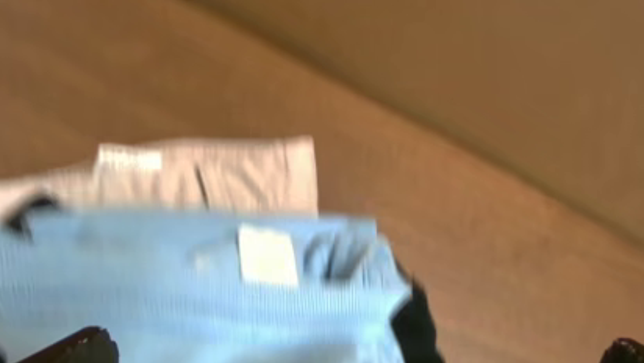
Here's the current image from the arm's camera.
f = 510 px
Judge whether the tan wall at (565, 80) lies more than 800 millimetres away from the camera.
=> Nope.
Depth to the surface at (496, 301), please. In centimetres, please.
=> 40.9
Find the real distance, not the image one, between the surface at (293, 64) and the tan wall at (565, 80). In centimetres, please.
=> 22.7
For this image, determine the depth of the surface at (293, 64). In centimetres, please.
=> 45.3
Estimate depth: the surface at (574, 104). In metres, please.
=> 0.385
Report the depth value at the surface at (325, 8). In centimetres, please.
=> 40.7
